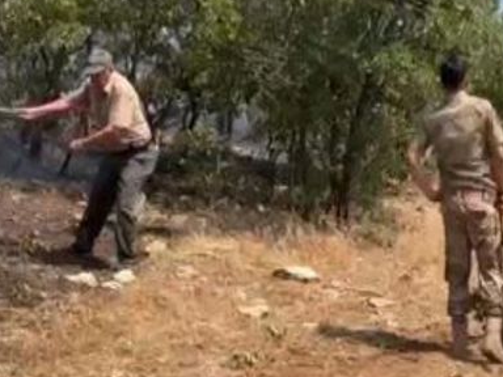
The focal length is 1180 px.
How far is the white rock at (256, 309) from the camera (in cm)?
722.7
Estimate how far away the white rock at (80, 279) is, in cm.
739.6
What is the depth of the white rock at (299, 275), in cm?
828.9
